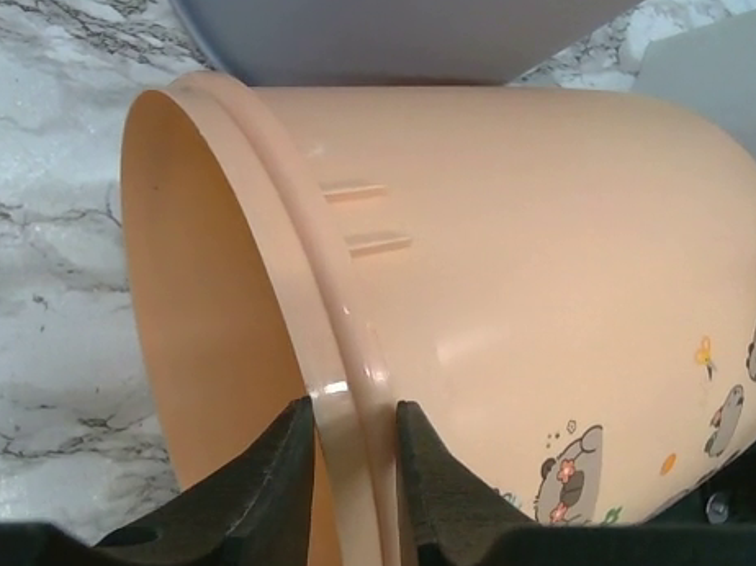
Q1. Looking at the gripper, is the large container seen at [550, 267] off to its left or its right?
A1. Right.

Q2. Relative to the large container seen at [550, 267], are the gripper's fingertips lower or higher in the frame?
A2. Lower.

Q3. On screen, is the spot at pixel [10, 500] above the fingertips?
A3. No.

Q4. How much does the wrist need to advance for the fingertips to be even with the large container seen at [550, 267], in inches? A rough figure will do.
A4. Approx. 2 in.

